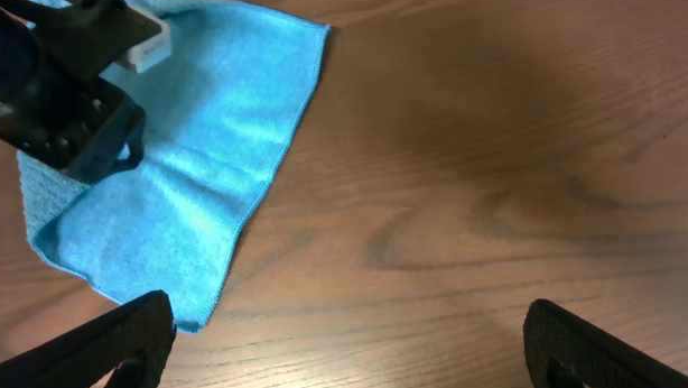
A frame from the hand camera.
- Distance from camera to the point at (623, 182) minus distance to the point at (90, 359): what is it? Use a full sentence.
- Relative to the point at (90, 359), the point at (623, 182) is further back by 0.225 meters.
- Who's closer to the camera, the point at (167, 320) or the point at (390, 215)? Use a full sentence.
- Comparing how far the point at (167, 320) and the point at (390, 215) are from the camera, the nearer is the point at (167, 320).
- Depth check: is the point at (14, 142) in front of the point at (638, 178) from the camera's point of view? (yes/no)
- yes
- How far back from the lens is the point at (426, 214)? Use a full sentence.
- The depth of the point at (426, 214) is 0.300 meters.
